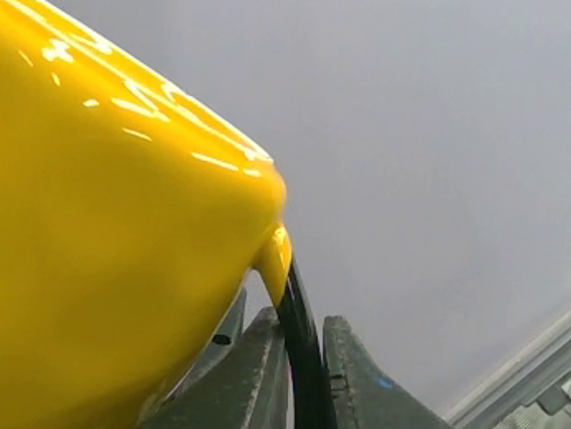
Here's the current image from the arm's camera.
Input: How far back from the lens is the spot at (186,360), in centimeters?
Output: 12.2 centimeters
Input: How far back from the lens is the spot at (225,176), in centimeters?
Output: 10.6 centimeters
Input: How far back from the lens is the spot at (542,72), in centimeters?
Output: 74.9 centimeters
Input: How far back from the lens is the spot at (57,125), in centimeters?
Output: 9.9 centimeters
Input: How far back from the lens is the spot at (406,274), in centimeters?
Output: 76.1 centimeters
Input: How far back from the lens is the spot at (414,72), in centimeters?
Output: 72.6 centimeters
